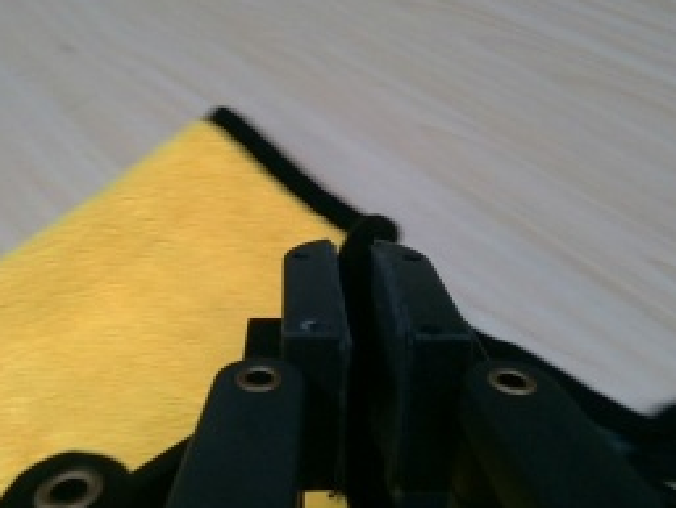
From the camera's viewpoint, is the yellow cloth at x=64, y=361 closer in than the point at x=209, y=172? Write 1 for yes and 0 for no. 1
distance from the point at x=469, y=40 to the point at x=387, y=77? My estimate is 46 millimetres.
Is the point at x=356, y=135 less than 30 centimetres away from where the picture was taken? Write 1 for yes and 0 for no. 1
